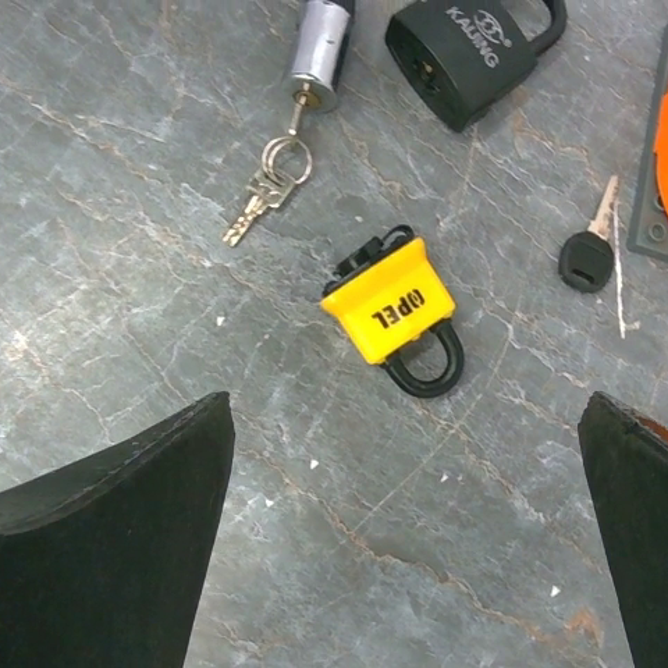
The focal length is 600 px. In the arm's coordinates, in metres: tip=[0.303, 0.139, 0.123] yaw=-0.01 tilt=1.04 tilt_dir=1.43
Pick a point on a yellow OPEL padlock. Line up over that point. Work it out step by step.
Yellow OPEL padlock: pixel (384, 295)
Going straight down, the gripper lands at: (351, 410)
Offset right in the image ≈ 0.010 m
Offset up in the image ≈ 0.045 m
Image right, in the arm's axes = (cos(yaw), sin(yaw)) = (cos(-0.01), sin(-0.01)) = (1.000, -0.010)
Image up, in the arm's axes = (-sin(yaw), cos(yaw)) = (0.010, 1.000)
Move = offset right × image right + offset up × image up = 0.010 × (1.000, -0.010) + 0.045 × (0.010, 1.000) = (0.010, 0.045) m
Target = tip + move = (0.303, 0.139) + (0.010, 0.045) = (0.313, 0.184) m
Length of the move = √(0.010² + 0.045²) = 0.046 m
Lined up before the move (within 0.02 m)? 0.046 ≥ 0.02, so no
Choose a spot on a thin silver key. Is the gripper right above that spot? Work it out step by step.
Thin silver key: pixel (270, 187)
Going straight down, the gripper lands at: (351, 410)
Offset right in the image ≈ -0.036 m
Offset up in the image ≈ 0.096 m
Image right, in the arm's axes = (cos(yaw), sin(yaw)) = (cos(-0.01), sin(-0.01)) = (1.000, -0.010)
Image up, in the arm's axes = (-sin(yaw), cos(yaw)) = (0.010, 1.000)
Move = offset right × image right + offset up × image up = -0.036 × (1.000, -0.010) + 0.096 × (0.010, 1.000) = (-0.035, 0.096) m
Target = tip + move = (0.303, 0.139) + (-0.035, 0.096) = (0.268, 0.235) m
Length of the move = √((-0.035)² + 0.096²) = 0.102 m
Lined up (within 0.02 m)? 0.102 ≥ 0.02, so no
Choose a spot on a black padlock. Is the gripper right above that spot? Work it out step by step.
Black padlock: pixel (462, 52)
Going straight down, the gripper lands at: (351, 410)
Offset right in the image ≈ 0.043 m
Offset up in the image ≈ 0.154 m
Image right, in the arm's axes = (cos(yaw), sin(yaw)) = (cos(-0.01), sin(-0.01)) = (1.000, -0.010)
Image up, in the arm's axes = (-sin(yaw), cos(yaw)) = (0.010, 1.000)
Move = offset right × image right + offset up × image up = 0.043 × (1.000, -0.010) + 0.154 × (0.010, 1.000) = (0.045, 0.154) m
Target = tip + move = (0.303, 0.139) + (0.045, 0.154) = (0.348, 0.293) m
Length of the move = √(0.045² + 0.154²) = 0.160 m
Lined up (within 0.02 m)? 0.160 ≥ 0.02, so no
